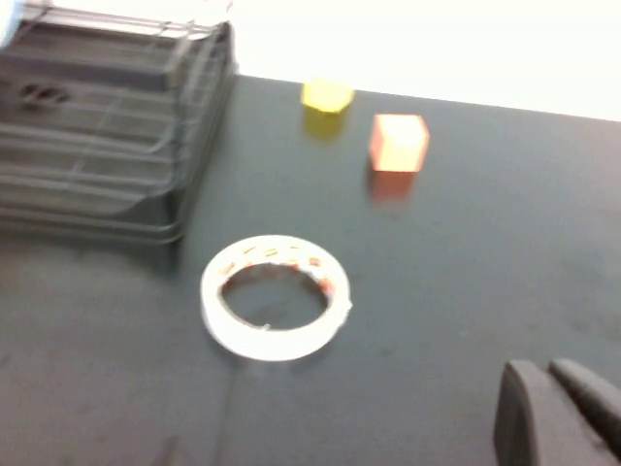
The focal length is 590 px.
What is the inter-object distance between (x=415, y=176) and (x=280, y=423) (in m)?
0.302

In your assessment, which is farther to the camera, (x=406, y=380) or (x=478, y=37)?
(x=478, y=37)

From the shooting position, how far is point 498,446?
11.8 centimetres

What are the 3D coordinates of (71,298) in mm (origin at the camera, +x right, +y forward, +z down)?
(-157, 393, 35)

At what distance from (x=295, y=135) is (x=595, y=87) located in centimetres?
37.1

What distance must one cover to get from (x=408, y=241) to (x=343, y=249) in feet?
0.194

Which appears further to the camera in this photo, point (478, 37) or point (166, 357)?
point (478, 37)

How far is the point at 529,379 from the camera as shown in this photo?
10.6cm

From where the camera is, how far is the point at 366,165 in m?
0.569

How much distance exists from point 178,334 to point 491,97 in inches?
19.55

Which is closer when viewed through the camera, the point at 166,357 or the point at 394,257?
the point at 166,357

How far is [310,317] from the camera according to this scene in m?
0.421

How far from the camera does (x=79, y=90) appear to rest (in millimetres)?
572

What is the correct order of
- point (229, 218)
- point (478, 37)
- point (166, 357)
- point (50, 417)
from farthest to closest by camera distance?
1. point (478, 37)
2. point (229, 218)
3. point (166, 357)
4. point (50, 417)

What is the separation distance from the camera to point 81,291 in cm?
39.8

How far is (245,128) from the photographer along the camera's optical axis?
22.95 inches

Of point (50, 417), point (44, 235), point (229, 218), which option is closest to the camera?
point (50, 417)

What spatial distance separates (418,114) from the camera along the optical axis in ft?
2.166

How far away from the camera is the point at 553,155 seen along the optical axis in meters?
0.638

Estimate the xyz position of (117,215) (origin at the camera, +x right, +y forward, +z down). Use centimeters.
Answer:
(-14.2, 43.9, -2.3)

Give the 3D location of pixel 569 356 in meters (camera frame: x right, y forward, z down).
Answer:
(0.189, 0.430, 0.080)

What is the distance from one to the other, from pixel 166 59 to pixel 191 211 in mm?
248

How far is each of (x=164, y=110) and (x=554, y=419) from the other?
0.537 m
